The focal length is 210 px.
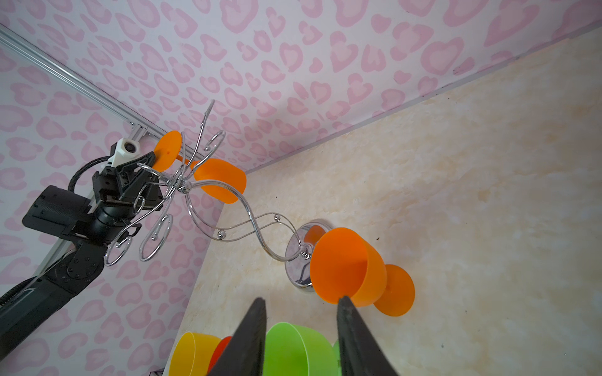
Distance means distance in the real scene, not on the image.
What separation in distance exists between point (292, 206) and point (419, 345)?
16.02 inches

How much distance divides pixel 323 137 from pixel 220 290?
1.860ft

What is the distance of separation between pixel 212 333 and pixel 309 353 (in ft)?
1.640

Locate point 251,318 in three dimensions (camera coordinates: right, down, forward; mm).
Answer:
(-18, 45, 79)

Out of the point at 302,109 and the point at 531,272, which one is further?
the point at 302,109

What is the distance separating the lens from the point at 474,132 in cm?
38.0

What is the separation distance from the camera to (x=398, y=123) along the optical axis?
0.499 m

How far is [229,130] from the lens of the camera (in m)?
0.767

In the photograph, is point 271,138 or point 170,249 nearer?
point 271,138

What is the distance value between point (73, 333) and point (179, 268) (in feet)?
1.000

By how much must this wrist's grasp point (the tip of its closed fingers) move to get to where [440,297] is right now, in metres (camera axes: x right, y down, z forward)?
(0.208, 0.098, 0.212)

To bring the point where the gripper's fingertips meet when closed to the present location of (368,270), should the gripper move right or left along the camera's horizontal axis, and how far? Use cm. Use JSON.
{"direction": "right", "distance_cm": 7.6}

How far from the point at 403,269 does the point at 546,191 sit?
0.213 meters

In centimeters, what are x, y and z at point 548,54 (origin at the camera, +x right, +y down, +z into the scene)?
(42.3, -21.4, 35.7)

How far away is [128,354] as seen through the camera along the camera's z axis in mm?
686

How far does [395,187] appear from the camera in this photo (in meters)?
0.433

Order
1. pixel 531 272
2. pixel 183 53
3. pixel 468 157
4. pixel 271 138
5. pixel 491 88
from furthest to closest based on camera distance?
1. pixel 271 138
2. pixel 183 53
3. pixel 491 88
4. pixel 468 157
5. pixel 531 272

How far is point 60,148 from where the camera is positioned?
25.51 inches

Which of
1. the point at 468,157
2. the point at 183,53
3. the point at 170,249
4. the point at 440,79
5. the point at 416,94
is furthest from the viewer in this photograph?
the point at 170,249

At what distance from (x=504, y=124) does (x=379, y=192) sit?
0.226 m

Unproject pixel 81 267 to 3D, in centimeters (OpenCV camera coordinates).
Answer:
(-37.7, 12.6, 36.3)

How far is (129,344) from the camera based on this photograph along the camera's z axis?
693 millimetres

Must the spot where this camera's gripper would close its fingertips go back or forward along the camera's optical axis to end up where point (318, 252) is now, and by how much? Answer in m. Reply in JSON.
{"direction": "forward", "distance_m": 0.193}

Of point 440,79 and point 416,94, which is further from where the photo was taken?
point 416,94

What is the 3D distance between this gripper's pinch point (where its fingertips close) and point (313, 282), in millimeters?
184

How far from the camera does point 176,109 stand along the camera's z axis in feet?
2.406

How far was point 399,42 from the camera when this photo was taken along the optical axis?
43.0 centimetres
